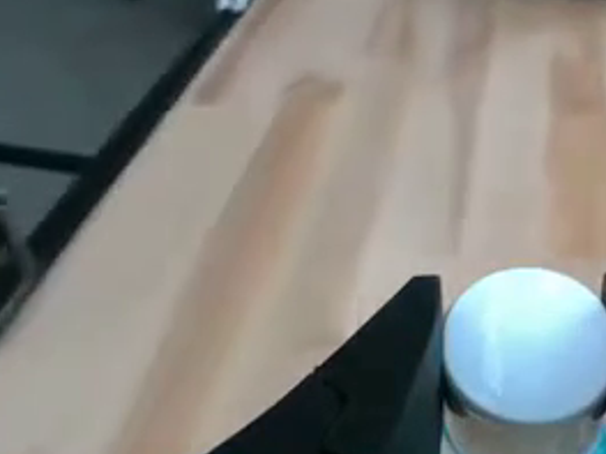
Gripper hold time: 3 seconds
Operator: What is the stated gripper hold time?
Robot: 3 seconds
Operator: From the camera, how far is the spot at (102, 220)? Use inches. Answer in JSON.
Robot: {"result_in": 16.0}
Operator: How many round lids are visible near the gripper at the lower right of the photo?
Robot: One lid
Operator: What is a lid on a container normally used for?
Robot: Closing the container
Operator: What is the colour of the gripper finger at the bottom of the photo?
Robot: The gripper finger is black.
